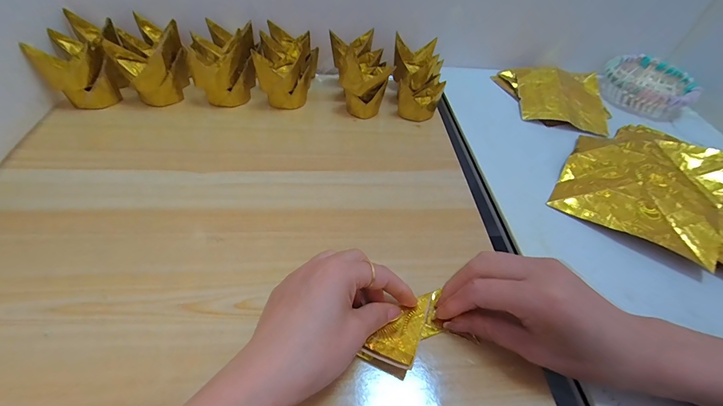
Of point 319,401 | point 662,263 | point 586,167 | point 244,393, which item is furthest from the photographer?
point 586,167

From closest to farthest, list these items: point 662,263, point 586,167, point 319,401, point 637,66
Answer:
point 319,401
point 662,263
point 586,167
point 637,66

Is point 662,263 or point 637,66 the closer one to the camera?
point 662,263

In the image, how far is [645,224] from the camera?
0.981 ft

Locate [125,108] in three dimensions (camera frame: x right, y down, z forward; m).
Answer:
(-0.281, -0.113, 0.389)

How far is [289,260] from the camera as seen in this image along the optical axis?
0.27m

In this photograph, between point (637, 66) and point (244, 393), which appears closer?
point (244, 393)

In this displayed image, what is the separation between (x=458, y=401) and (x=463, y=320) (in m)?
0.05

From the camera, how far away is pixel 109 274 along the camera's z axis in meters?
0.25

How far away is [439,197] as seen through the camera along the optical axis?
1.092ft

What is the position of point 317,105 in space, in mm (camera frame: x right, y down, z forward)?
(-57, -128, 427)

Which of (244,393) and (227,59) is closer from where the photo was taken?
(244,393)

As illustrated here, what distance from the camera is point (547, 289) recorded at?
190mm

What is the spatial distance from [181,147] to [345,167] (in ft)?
0.58

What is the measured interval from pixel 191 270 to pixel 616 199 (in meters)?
0.39

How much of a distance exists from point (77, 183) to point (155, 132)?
94 mm

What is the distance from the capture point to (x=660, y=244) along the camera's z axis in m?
0.29

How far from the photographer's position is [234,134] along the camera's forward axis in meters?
0.37

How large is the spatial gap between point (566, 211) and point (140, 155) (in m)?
0.43

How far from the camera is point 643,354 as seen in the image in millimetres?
188

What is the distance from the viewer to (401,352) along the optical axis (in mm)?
219

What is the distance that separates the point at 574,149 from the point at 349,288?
1.116 ft

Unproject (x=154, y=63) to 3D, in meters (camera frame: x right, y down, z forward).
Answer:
(-0.232, -0.157, 0.365)
